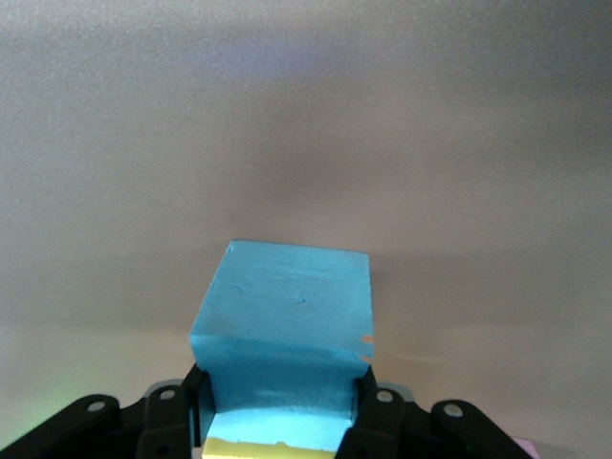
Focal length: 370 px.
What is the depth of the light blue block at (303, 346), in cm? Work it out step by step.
Real size ≈ 6.0 cm
Endpoints: (189, 336), (372, 353)
Apparent size = sqrt((372 - 189)^2 + (353 - 336)^2) = 184 px
Distance from the camera = focal length * real size / apparent size = 370 * 6.0 / 184 = 12.1 cm
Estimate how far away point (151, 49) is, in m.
0.13
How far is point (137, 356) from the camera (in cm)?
21.7
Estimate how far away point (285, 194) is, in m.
0.15
